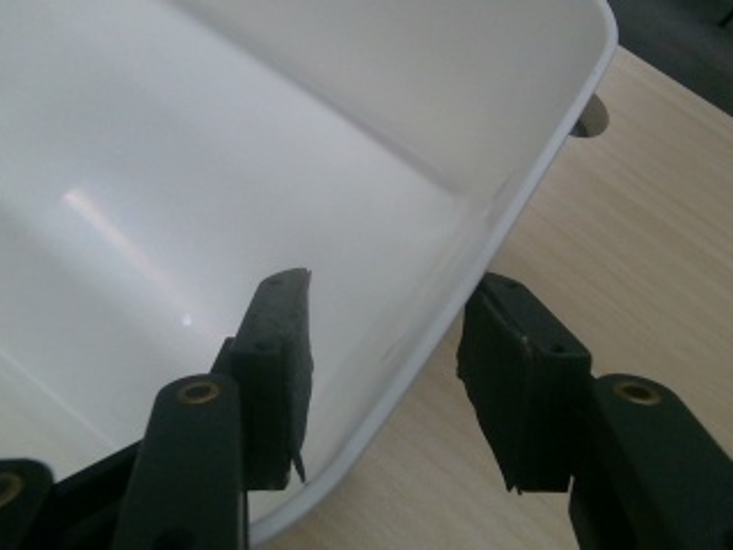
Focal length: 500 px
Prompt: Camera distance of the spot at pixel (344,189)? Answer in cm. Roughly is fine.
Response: 21 cm

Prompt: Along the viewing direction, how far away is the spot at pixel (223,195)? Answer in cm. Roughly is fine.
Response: 20 cm

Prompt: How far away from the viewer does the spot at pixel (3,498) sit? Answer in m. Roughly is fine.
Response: 0.05 m

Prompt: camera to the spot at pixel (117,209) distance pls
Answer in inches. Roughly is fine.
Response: 8 in

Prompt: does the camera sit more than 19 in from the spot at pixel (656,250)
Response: no

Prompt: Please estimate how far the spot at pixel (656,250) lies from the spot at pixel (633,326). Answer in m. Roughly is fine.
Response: 0.05 m

